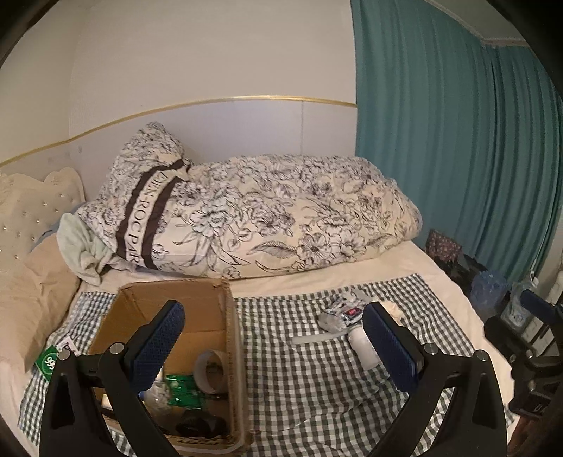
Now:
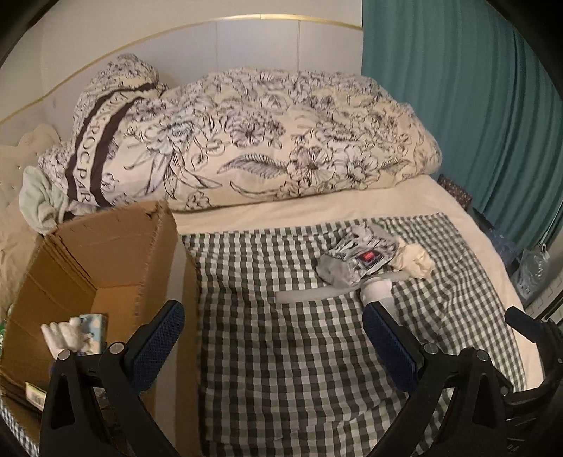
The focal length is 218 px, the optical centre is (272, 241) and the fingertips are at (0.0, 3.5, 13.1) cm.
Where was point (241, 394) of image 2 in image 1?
[271, 399]
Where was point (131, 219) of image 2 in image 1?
[199, 288]
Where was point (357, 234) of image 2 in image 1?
[345, 297]
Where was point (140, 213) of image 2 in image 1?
[209, 285]
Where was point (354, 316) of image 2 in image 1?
[344, 351]
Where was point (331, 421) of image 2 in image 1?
[331, 412]
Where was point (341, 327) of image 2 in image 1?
[335, 358]
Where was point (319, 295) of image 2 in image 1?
[320, 339]
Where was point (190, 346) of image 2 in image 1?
[242, 367]
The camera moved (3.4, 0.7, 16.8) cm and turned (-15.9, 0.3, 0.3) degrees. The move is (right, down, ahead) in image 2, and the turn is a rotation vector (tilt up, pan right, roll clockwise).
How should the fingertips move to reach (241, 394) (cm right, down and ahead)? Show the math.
Same point in image 1: (271, 399)
Lens distortion: too large to triangulate
Depth ≈ 20.0 cm
Right of the camera ≈ -3.6 cm
Down from the camera ≈ 17.5 cm
From the fingertips = (right, down, depth) - fingertips = (-3.6, 17.5, 20.0) - (0.0, 3.5, 13.1) = (-3.6, 14.0, 6.9) cm
Would closing now pinch that exact spot? no
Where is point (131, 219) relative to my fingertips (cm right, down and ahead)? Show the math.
Same point in image 1: (199, 288)
Lens distortion: too large to triangulate
Depth ≈ 21.6 cm
Right of the camera ≈ -16.7 cm
Down from the camera ≈ -2.5 cm
From the fingertips = (right, down, depth) - fingertips = (-16.7, -2.5, 21.6) - (0.0, 3.5, 13.1) = (-16.7, -6.0, 8.5) cm
Would closing now pinch that exact spot? no
